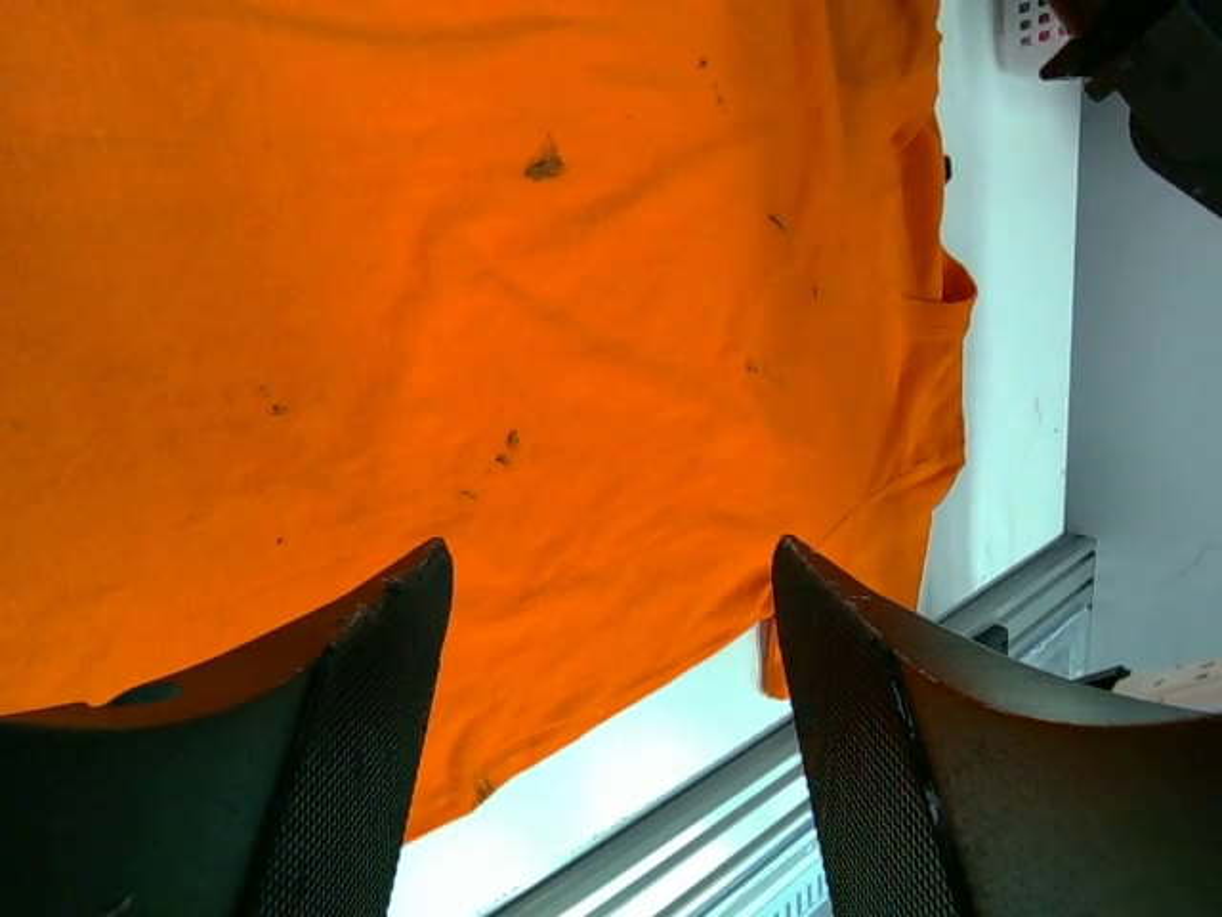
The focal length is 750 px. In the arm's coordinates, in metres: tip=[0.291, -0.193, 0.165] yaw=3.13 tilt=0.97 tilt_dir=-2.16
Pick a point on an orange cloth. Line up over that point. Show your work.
Orange cloth: at (569, 287)
Spot straight below the gripper: (351, 475)
Gap right in the image ≈ 0.097 m
Gap up in the image ≈ 0.072 m
Image right, in the arm's axes = (cos(yaw), sin(yaw)) = (cos(3.13), sin(3.13)) = (-1.000, 0.012)
Image up, in the arm's axes = (-sin(yaw), cos(yaw)) = (-0.012, -1.000)
Move = gap right × image right + gap up × image up = 0.097 × (-1.000, 0.012) + 0.072 × (-0.012, -1.000) = (-0.098, -0.071) m
New position = tip + move = (0.291, -0.193) + (-0.098, -0.071) = (0.193, -0.264) m
Distance to move = √((-0.098)² + (-0.071)²) = 0.121 m
Lined up before the move (within 0.02 m)? 0.121 ≥ 0.02, so no
